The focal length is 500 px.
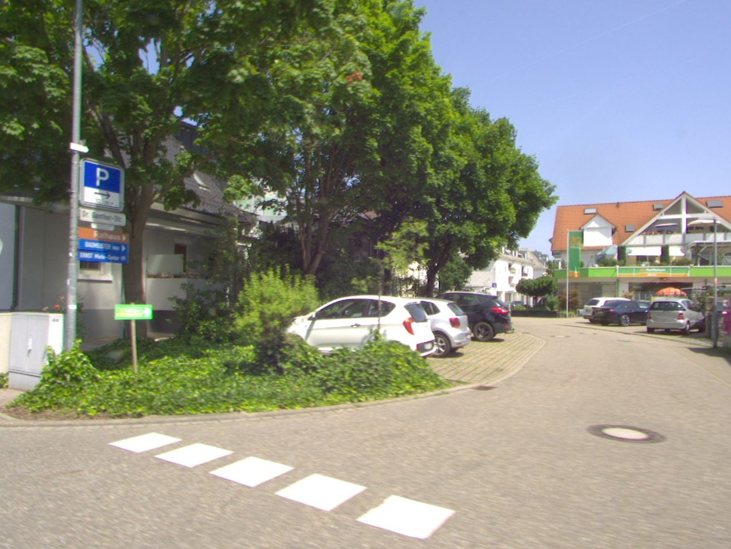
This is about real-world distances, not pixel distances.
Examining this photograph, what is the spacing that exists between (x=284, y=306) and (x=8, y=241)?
9.88 m

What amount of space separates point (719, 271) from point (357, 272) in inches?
1365

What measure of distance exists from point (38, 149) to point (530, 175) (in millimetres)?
21481

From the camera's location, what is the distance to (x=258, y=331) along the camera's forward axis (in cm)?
744

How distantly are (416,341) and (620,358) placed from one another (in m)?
6.14

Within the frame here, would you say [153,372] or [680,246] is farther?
[680,246]

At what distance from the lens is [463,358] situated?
12.7 metres

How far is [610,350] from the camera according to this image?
1483 cm

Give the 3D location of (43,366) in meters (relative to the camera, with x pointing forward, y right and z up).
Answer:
(6.94, -4.50, -1.24)

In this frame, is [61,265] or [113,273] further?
[113,273]

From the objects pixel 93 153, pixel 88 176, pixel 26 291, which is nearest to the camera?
pixel 88 176

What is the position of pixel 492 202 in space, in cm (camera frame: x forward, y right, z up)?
(1924, 490, 269)

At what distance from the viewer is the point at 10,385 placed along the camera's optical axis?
24.6 ft

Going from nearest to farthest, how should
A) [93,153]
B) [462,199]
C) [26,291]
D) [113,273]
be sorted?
[93,153], [26,291], [113,273], [462,199]

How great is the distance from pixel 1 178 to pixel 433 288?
22650mm

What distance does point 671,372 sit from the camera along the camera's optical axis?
10.6m

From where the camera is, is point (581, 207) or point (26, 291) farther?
point (581, 207)

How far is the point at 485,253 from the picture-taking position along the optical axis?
66.1 feet

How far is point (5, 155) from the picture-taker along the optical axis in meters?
7.61

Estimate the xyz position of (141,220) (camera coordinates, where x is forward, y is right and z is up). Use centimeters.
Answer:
(974, -437, 101)

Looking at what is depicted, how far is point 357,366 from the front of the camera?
23.9 feet

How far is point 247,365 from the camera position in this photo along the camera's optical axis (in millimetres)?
8283

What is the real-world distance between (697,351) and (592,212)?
43.5m
